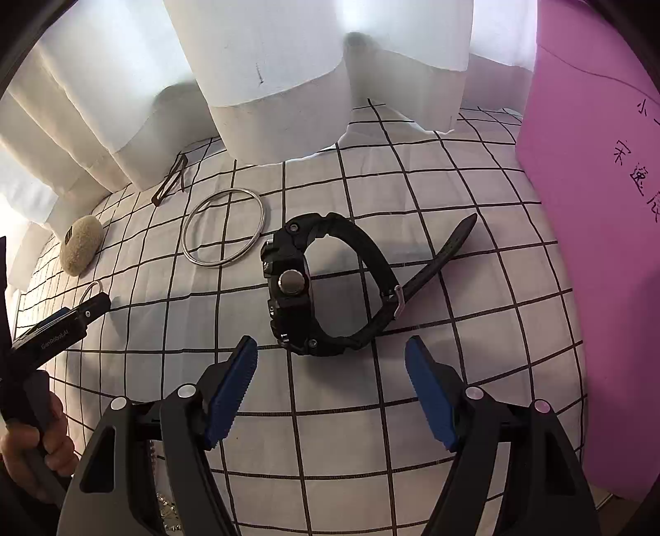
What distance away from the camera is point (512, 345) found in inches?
4.74

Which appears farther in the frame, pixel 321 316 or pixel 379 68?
pixel 379 68

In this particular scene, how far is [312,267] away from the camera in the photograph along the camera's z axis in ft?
0.517

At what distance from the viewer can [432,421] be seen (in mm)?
74

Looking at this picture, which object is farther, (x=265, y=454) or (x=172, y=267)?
(x=172, y=267)

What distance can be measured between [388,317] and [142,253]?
21.8 centimetres

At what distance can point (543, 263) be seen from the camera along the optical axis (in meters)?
0.137

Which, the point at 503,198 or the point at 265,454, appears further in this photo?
the point at 503,198

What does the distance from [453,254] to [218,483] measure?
8.13 inches

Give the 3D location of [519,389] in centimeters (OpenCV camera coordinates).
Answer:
(11.2, 6.5, 10.9)

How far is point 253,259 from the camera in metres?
0.165

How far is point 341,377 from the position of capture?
0.423 feet

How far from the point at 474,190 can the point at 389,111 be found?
13.1 cm

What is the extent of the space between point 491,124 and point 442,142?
90mm

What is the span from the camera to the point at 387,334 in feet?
0.443

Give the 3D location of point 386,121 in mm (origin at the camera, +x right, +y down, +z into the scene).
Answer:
(54, -157, 212)

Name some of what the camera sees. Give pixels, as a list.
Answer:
- watch (314, 289)
- pink box (598, 248)

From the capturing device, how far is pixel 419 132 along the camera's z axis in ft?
0.660
